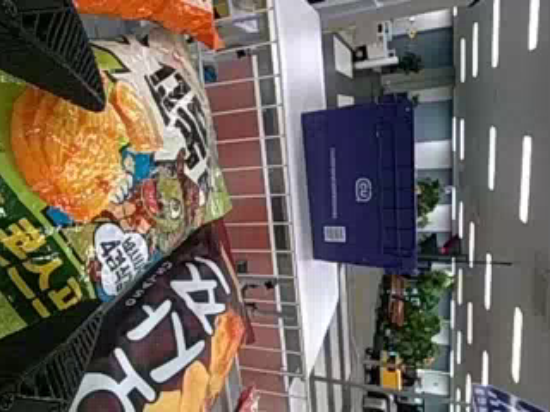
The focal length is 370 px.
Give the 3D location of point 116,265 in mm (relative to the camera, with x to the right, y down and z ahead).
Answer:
(-87, 32, 199)

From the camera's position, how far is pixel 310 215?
1.239 m

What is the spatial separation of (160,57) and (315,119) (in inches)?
36.43

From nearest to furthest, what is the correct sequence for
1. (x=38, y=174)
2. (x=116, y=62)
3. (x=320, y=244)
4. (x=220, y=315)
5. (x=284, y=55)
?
(x=38, y=174), (x=116, y=62), (x=220, y=315), (x=284, y=55), (x=320, y=244)

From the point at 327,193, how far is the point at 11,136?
3.529 ft

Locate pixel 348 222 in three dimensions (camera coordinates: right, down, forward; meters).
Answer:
(0.227, 0.051, 1.190)

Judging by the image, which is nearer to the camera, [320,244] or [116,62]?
[116,62]

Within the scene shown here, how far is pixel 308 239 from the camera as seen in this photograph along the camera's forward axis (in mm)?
1231

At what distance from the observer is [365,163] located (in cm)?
112.0

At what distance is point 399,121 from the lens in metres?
1.048

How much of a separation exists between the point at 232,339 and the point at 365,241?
0.938 meters

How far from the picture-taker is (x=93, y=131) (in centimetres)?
18.5

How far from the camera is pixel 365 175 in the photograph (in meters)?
1.131

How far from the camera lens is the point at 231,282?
0.309 m

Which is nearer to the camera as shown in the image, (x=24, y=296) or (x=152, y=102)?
(x=24, y=296)

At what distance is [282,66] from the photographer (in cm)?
101.3

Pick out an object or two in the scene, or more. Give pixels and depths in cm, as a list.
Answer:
- green bag [86, 187]: 18.1 cm

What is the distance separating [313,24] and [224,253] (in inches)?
48.11
